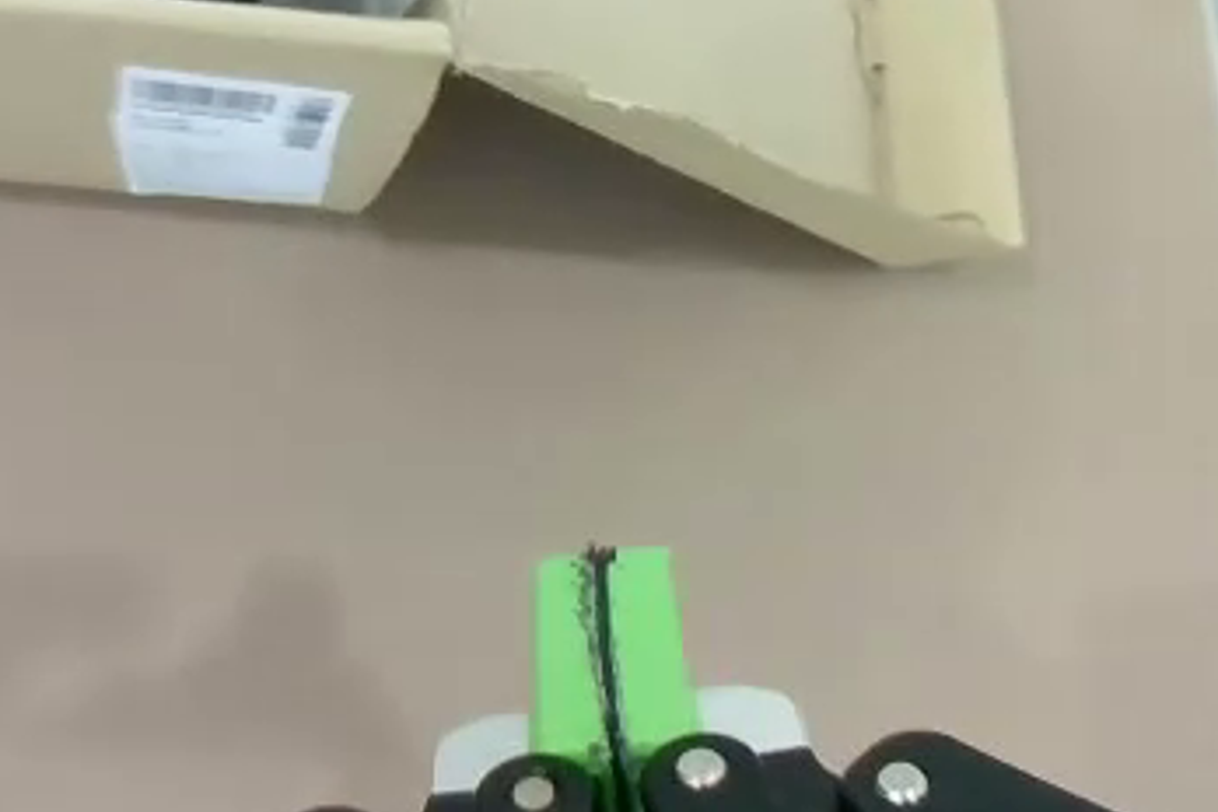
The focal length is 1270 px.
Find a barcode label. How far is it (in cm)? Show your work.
Position in the image: (201, 138)
Opposite edges: (115, 126), (334, 153)
Apparent size = √((334 − 115)² + (153 − 126)²) = 221 px
True size ≈ 5.2 cm
Distance = focal length × true size ÷ apparent size = 1270 × 5.2 ÷ 221 = 29.9 cm
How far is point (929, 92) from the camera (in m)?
0.42
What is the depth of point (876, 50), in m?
0.43
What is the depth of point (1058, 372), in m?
0.42
